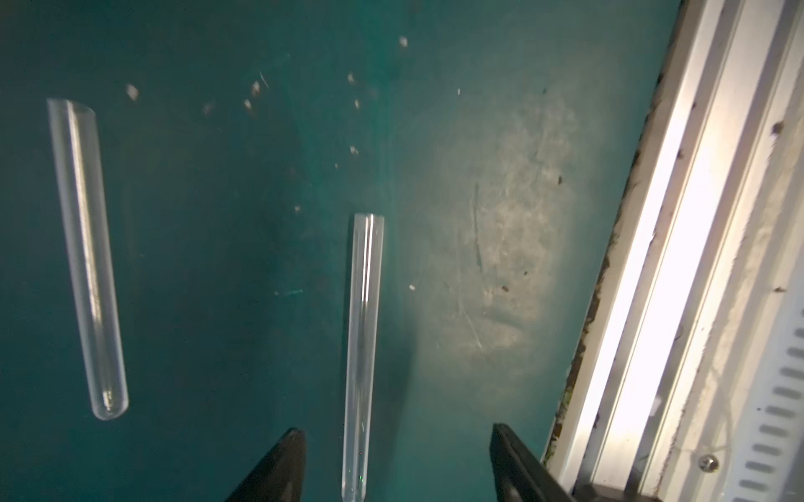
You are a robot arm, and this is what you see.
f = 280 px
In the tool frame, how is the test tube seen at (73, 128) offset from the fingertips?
Left 0.166 m, then up 0.084 m, then forward 0.098 m
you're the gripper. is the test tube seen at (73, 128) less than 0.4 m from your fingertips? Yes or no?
Yes
